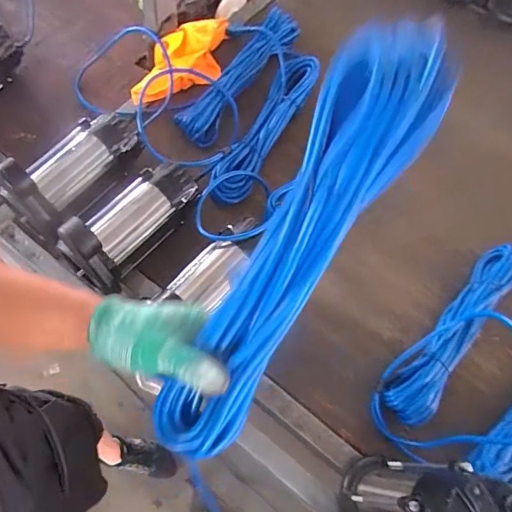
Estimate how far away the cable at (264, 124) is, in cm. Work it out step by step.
Edge pixels: (313, 56), (216, 202)
Actual span ≈ 32.4 cm
Apparent span = √((313 − 216)² + (202 − 56)²) = 175 px
Focal length ≈ 400 px
Depth = focal length × actual span ÷ apparent span = 400 × 32.4 ÷ 175 = 74.1 cm
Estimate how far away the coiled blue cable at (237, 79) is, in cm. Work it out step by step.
Edge pixels: (294, 19), (185, 137)
Actual span ≈ 30.9 cm
Apparent span = √((294 − 185)² + (137 − 19)²) = 161 px
Depth = focal length × actual span ÷ apparent span = 400 × 30.9 ÷ 161 = 76.8 cm
